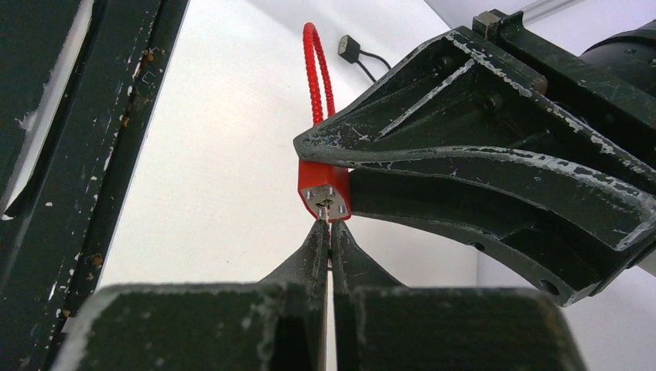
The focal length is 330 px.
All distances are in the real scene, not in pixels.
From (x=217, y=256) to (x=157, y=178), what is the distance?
0.106 m

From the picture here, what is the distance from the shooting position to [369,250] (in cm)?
52.8

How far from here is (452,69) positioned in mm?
138

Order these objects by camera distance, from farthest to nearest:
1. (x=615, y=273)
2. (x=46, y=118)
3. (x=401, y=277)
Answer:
1. (x=401, y=277)
2. (x=46, y=118)
3. (x=615, y=273)

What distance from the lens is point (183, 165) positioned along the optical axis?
0.361m

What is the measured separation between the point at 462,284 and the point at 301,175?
2.164 feet

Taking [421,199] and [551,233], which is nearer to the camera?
[551,233]

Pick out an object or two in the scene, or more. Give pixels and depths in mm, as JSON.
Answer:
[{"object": "thin metal key", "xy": [327, 210], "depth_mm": 150}]

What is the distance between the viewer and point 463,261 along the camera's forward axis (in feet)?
2.334

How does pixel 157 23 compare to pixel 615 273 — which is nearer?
pixel 615 273

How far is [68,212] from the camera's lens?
0.944ft

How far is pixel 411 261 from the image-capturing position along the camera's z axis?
23.46 inches

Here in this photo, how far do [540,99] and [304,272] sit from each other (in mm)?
90

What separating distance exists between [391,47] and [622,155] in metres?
0.610

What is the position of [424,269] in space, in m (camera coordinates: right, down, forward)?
(0.173, 0.155, 0.616)

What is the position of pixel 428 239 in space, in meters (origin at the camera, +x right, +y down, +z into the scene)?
(0.186, 0.103, 0.635)

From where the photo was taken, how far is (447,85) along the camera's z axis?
0.127 metres

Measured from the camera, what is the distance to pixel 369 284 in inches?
3.10
